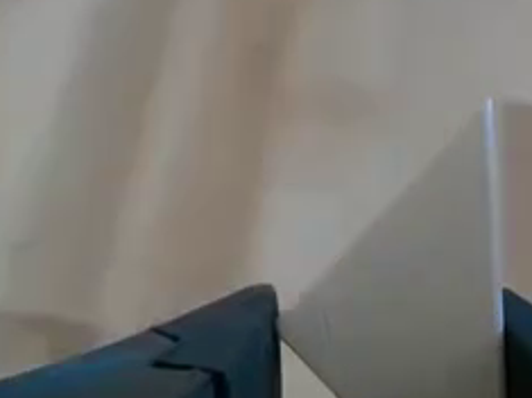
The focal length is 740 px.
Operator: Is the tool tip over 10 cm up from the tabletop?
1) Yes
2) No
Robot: 1) Yes
